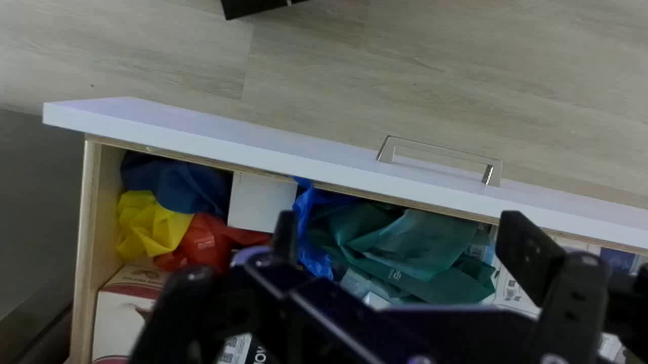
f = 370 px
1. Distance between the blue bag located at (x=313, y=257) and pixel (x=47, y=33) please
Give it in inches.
42.5 inches
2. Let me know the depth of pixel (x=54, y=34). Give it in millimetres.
1018 millimetres
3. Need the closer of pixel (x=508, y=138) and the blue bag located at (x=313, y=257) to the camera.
The blue bag located at (x=313, y=257)
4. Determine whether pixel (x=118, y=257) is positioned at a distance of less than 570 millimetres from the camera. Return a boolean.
True
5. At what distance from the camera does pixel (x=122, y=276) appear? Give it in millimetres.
449 millimetres
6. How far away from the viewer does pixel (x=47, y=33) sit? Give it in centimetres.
101.6 centimetres
